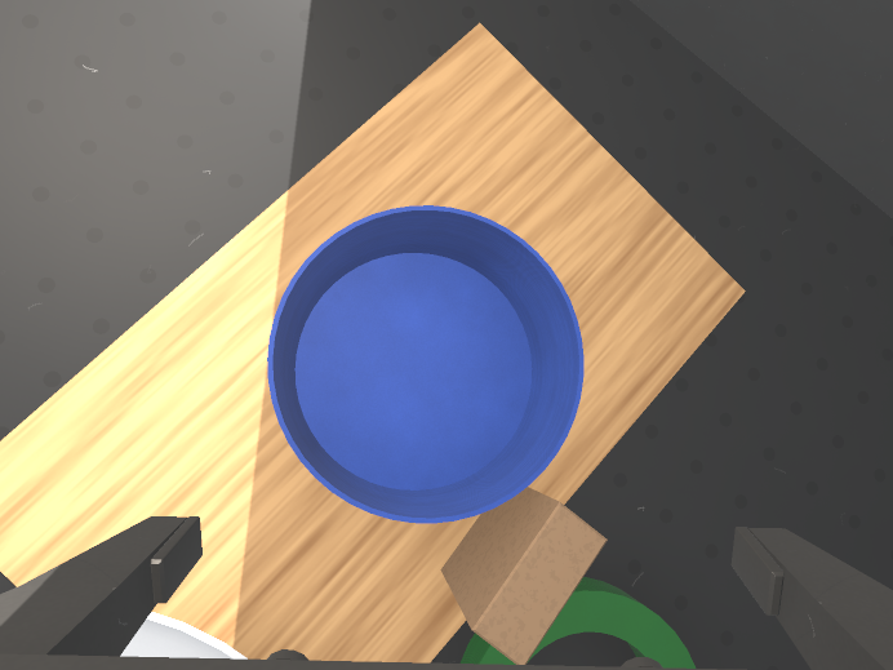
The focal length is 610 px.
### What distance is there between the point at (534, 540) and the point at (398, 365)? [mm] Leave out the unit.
110

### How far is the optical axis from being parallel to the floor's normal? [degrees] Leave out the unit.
11

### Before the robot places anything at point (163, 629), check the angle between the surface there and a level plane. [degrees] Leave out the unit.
32

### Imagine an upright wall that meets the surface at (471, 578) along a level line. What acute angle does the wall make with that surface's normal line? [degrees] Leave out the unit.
90

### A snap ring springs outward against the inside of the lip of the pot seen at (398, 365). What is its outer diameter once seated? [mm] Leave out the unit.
118

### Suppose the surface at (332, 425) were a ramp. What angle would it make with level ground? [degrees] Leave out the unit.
0

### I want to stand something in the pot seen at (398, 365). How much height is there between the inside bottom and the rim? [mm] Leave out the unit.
60

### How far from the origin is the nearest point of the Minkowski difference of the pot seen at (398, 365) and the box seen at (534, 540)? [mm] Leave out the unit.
7

